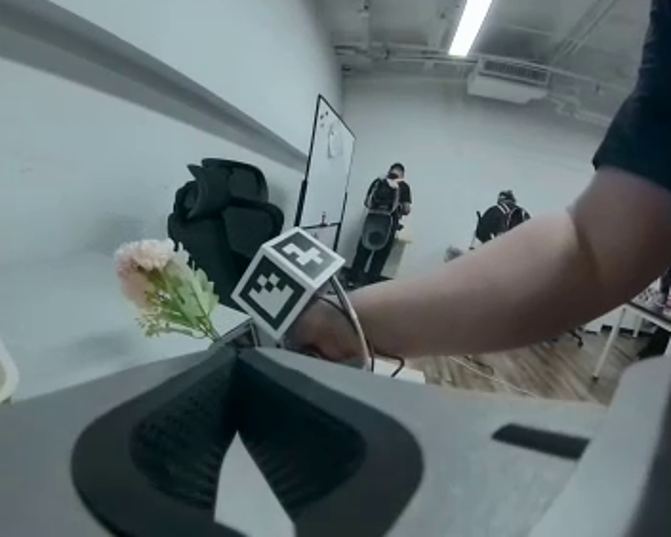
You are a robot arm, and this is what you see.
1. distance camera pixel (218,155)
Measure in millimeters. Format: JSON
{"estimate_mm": 1562}
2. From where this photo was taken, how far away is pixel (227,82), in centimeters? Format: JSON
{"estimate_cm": 122.8}
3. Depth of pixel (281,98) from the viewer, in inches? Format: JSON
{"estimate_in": 77.9}
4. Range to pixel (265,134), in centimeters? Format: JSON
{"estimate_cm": 208.8}
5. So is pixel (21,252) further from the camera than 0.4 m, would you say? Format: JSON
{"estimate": true}
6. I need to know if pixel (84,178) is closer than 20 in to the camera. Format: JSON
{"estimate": false}
